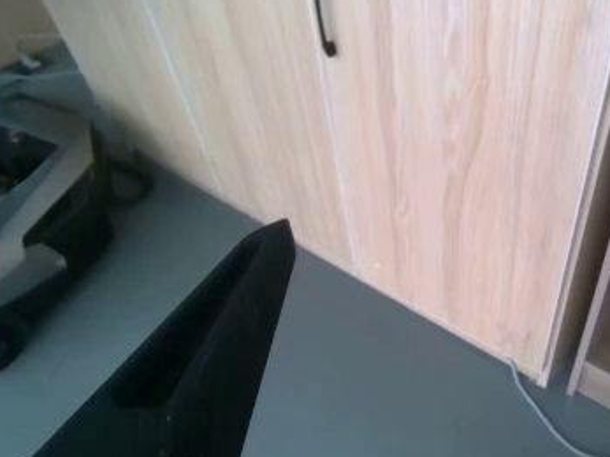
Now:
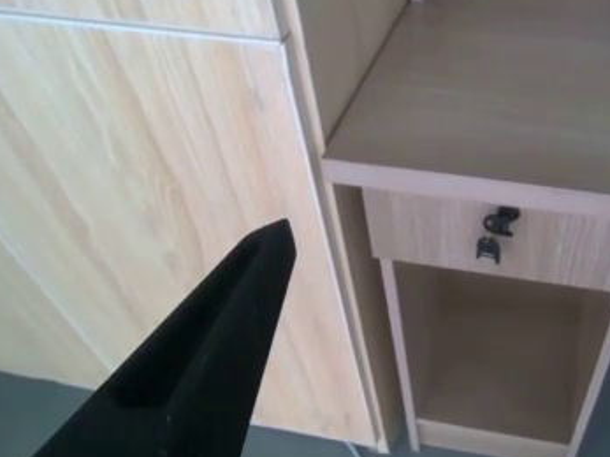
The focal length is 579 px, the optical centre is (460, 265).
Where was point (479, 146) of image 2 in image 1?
out of view
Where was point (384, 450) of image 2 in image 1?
[542, 383]
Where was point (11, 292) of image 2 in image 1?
[307, 151]
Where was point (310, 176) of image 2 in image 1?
[602, 94]
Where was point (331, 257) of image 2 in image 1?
[586, 174]
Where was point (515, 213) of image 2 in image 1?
out of view
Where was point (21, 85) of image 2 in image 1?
out of view
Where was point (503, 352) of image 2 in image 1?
out of view
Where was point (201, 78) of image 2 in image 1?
out of view
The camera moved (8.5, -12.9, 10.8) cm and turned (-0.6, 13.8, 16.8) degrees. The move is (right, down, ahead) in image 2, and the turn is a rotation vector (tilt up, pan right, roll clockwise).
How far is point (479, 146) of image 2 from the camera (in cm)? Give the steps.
Match in image 1: out of view, so can't triangulate
Estimated depth ≈ 55.1 cm
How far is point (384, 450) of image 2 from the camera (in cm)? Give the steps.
Match in image 1: (542, 383)
Lens distortion: small
With the camera's turn undone = (542, 383) rotated by (0.6, -13.8, -16.8) degrees = (433, 367)
Disparity in y = 367 − 450 = -83 px
Pixels from centre = 367 − 265 = 102 px
Depth = (focal length × move down − pixels from centre × move ahead) / disparity = (579 × (-12.9) − 102 × 10.8) / (-83) = (-7469.1 − 1101.6) / (-83) = -8570.7 / (-83) = 103.3 cm
